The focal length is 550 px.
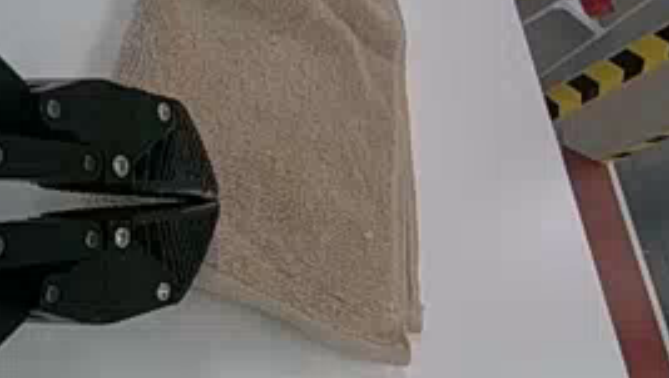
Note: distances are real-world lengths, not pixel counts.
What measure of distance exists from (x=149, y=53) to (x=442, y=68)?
24.2 cm

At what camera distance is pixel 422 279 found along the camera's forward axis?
308 mm

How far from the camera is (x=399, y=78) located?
353mm

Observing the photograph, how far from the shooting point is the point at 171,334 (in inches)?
8.37

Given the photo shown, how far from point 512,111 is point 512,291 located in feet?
0.584

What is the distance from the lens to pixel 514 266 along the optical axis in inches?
14.62

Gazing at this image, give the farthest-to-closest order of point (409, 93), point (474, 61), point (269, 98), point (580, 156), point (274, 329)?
point (580, 156)
point (474, 61)
point (409, 93)
point (269, 98)
point (274, 329)

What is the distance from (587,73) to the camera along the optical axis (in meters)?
2.104

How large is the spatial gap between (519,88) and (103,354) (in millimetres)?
416

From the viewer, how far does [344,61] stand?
0.319m

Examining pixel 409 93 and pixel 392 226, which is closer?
pixel 392 226

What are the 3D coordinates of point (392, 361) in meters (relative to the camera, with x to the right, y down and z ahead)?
(0.028, 0.084, 0.262)

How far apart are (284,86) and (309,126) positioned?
24 millimetres

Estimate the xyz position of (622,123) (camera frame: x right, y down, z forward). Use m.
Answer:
(1.328, -0.302, 2.370)

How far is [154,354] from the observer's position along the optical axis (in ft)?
0.675

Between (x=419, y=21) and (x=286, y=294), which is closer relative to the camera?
(x=286, y=294)

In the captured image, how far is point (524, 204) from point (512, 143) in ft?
0.186

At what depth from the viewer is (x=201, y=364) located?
0.703 ft

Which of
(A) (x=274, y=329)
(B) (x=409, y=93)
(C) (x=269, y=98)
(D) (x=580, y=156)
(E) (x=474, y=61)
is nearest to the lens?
(A) (x=274, y=329)

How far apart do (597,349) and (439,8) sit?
306 millimetres

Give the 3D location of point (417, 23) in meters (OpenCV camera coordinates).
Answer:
(0.066, -0.130, 0.425)

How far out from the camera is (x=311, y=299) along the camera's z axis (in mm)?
248

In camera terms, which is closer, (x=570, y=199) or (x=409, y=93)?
(x=409, y=93)
